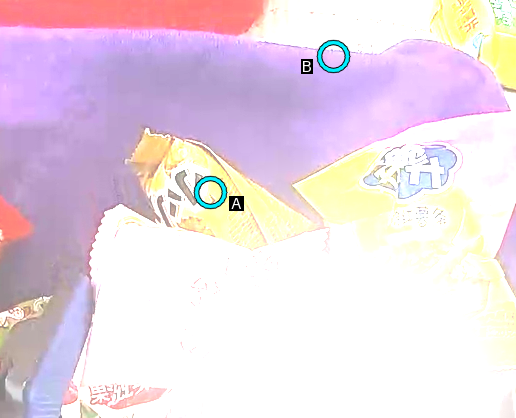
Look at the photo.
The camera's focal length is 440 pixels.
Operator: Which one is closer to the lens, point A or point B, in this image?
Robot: point A
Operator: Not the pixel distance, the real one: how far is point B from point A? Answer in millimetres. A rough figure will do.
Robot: about 102 millimeters
